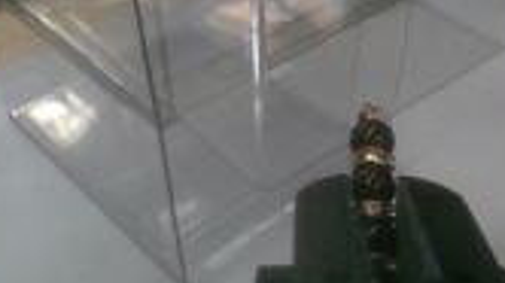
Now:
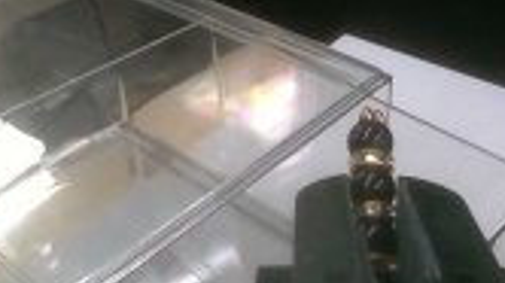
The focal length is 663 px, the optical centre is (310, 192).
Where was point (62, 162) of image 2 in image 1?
out of view
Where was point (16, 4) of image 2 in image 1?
out of view
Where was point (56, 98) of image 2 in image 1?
out of view
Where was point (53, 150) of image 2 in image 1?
out of view
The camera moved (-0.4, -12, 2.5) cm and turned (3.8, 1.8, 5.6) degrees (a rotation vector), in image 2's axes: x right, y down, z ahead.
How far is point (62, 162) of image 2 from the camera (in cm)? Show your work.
Match in image 1: out of view, so can't triangulate
Depth ≈ 21.5 cm
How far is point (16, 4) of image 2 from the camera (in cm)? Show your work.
Match in image 1: out of view, so can't triangulate
Depth ≈ 29.5 cm
